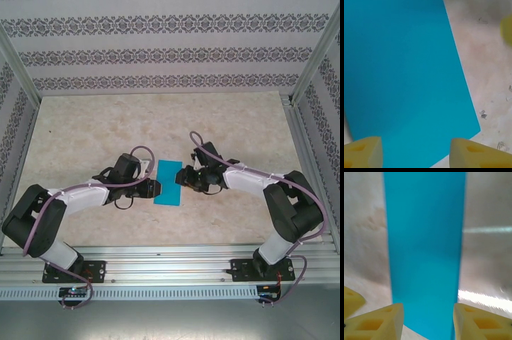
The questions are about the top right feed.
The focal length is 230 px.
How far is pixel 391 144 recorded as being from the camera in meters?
0.145

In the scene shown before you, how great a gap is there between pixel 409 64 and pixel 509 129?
0.123m

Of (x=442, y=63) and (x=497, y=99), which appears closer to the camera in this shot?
(x=442, y=63)

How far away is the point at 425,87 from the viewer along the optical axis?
161mm

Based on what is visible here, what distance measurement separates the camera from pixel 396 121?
0.483ft

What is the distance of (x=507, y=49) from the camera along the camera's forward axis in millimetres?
219

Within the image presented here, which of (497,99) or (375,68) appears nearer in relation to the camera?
(375,68)

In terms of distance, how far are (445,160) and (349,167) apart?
11.2cm

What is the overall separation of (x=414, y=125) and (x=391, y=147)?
0.021 meters

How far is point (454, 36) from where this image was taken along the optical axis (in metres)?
0.178

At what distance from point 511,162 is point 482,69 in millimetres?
131

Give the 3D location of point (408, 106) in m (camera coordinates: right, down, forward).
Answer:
(-0.013, 0.015, 0.153)

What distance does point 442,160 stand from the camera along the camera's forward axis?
0.560 feet

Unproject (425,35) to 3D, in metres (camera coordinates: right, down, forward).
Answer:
(-0.002, -0.035, 0.161)

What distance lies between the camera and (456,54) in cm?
17.9

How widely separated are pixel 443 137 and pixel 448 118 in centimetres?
1.4

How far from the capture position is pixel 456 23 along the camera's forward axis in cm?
17.9

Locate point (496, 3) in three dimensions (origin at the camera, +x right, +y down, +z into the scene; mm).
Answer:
(65, -76, 210)

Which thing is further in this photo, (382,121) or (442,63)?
(442,63)

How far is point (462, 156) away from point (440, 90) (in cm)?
9.4

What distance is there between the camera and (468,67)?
7.38 inches

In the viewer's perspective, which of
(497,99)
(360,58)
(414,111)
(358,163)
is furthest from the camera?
(497,99)

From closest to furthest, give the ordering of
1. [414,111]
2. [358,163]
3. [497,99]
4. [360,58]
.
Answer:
[358,163]
[360,58]
[414,111]
[497,99]
